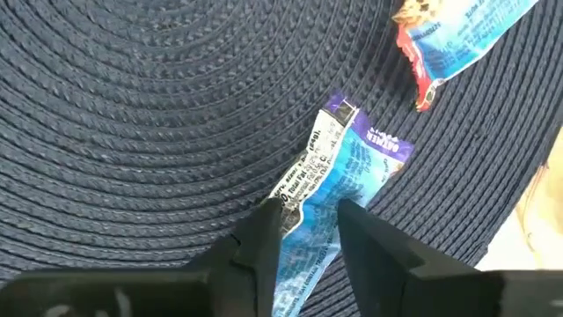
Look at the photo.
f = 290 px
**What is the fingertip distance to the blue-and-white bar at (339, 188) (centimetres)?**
1.4 centimetres

